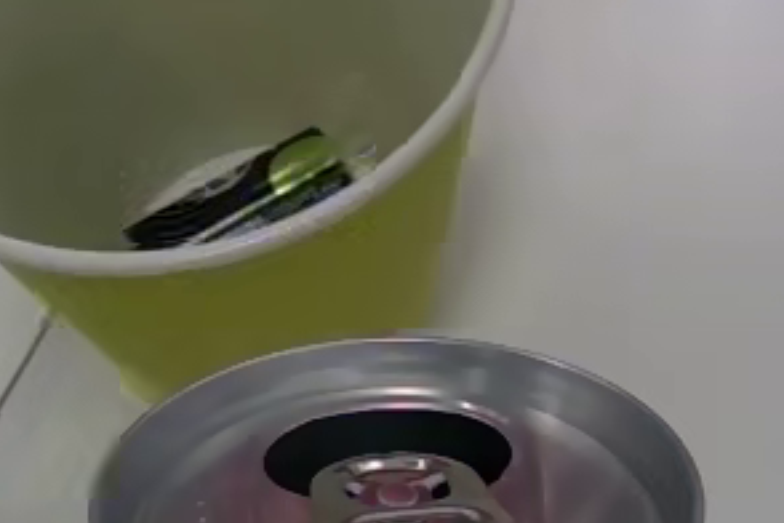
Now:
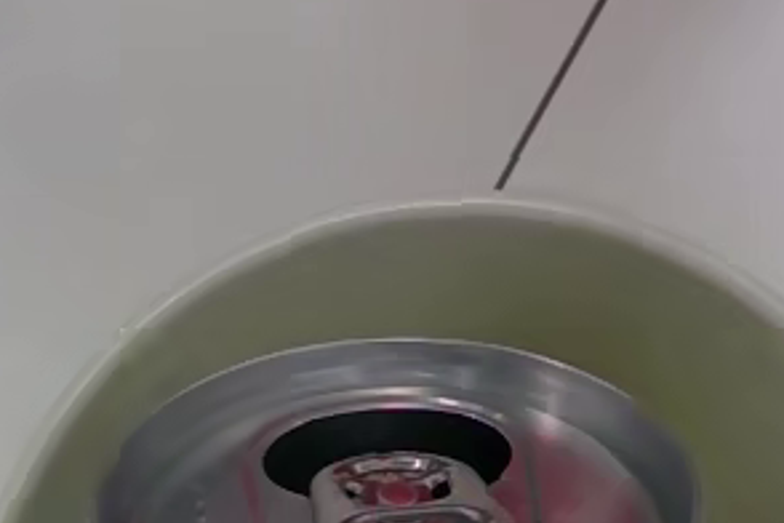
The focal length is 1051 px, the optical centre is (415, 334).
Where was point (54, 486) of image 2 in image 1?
out of view
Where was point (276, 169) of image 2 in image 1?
out of view
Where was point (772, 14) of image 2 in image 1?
out of view
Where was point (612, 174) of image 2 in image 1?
out of view
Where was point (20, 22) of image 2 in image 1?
out of view
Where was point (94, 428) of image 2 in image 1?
out of view
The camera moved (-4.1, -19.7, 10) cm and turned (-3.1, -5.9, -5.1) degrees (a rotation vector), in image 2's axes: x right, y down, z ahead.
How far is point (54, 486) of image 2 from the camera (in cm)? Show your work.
In image 1: out of view, so can't triangulate
Depth ≈ 23.4 cm
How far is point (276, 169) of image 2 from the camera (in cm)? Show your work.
In image 1: out of view, so can't triangulate
Depth ≈ 50.2 cm
